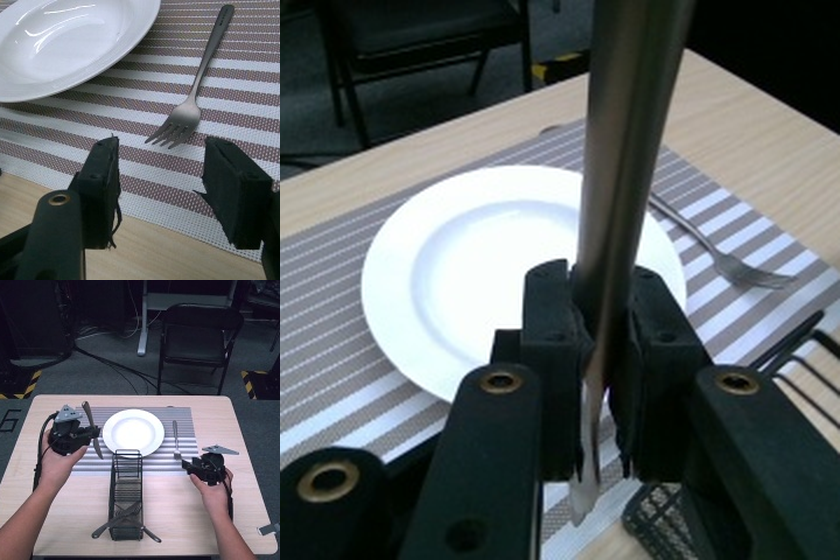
Pick the farther one: the point at (x=696, y=202) or the point at (x=752, y=290). Reply in plain English. Answer: My answer is the point at (x=696, y=202).
between the point at (x=507, y=442) and the point at (x=804, y=248) which is further from camera
Reply in plain English. Answer: The point at (x=804, y=248) is more distant.
Estimate depth: the point at (x=637, y=83). Report lengths in cm. Reply in plain English. Answer: I'd say 6.1 centimeters.
